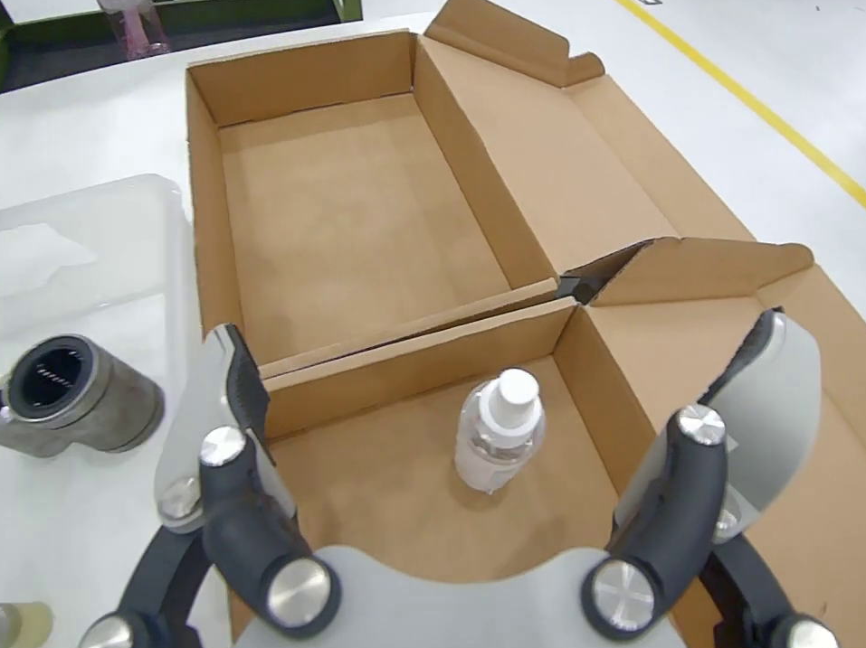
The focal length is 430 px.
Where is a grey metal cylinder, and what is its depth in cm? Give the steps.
Pixel: (51, 395)
Edge pixels: (68, 439), (104, 349)
Apparent span = √((104 − 68)² + (439 − 349)²) = 97 px
True span ≈ 5.4 cm
Distance = focal length × true span ÷ apparent span = 430 × 5.4 ÷ 97 = 23.9 cm
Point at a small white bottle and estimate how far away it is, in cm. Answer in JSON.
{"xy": [501, 418], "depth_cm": 17.3}
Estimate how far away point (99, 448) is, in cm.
26.0
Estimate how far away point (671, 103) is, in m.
1.59
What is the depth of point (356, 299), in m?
0.34
